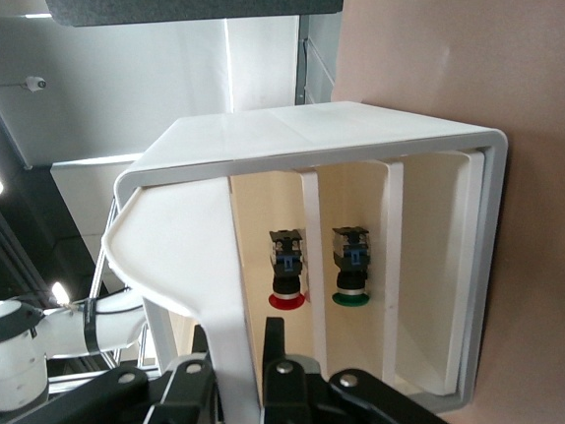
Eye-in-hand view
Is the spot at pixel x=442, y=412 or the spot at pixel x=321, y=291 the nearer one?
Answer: The spot at pixel x=321, y=291
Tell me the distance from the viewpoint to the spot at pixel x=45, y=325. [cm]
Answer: 57.4 cm
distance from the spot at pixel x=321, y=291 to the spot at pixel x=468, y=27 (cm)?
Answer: 26.4 cm
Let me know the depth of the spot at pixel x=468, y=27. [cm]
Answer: 33.4 cm
